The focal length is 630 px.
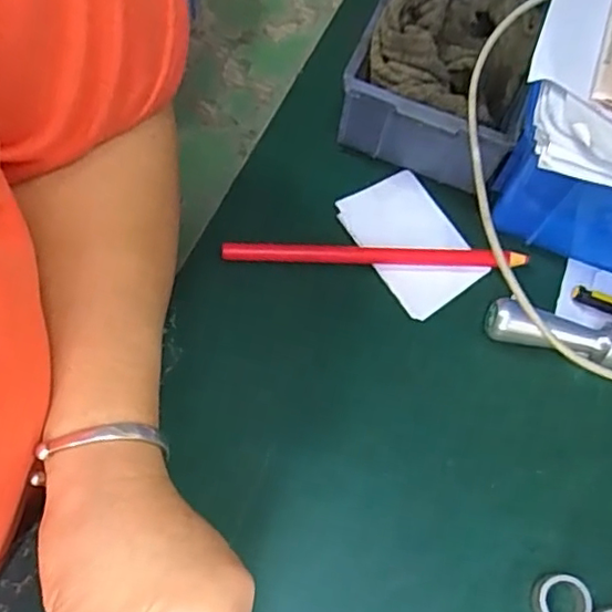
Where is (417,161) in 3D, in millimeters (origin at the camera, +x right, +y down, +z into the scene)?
(63, -80, 382)

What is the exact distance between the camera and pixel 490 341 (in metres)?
0.348

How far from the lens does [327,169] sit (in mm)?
390

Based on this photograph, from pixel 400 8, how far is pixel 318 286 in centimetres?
14.2

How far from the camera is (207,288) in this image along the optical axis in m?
0.347

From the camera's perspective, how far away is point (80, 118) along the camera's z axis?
236mm

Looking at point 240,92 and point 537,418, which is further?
point 240,92

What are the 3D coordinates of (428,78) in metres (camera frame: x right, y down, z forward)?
(0.061, -0.111, 0.342)

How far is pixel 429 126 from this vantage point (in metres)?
0.345

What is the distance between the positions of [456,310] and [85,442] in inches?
8.59

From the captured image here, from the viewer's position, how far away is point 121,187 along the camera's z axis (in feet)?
0.874

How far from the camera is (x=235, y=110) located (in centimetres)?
139.6

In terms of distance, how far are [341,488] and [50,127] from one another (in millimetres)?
201

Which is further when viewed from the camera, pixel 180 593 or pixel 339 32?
pixel 339 32

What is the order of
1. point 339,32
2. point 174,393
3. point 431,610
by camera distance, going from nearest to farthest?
point 431,610
point 174,393
point 339,32

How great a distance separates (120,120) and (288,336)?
13.7cm

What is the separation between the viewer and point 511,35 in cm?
37.8

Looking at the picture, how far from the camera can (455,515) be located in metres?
0.307

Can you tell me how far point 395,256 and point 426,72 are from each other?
0.091 meters

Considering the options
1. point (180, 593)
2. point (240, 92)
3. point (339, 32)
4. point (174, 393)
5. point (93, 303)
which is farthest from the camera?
point (240, 92)

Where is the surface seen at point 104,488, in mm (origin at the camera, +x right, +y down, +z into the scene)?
(-69, 62, 203)

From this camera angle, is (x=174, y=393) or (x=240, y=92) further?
(x=240, y=92)

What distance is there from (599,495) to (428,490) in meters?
0.091
